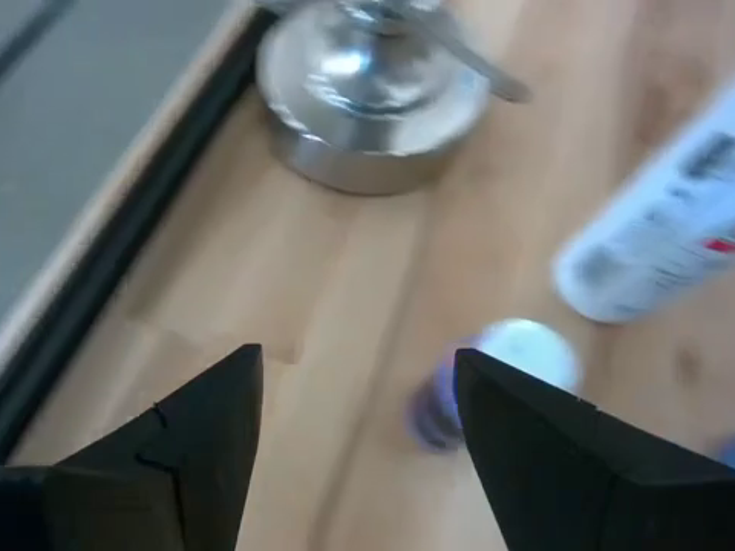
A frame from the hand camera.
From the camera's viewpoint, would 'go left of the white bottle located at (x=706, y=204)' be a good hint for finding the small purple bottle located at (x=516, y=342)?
yes
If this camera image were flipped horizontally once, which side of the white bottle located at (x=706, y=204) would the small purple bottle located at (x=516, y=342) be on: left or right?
right
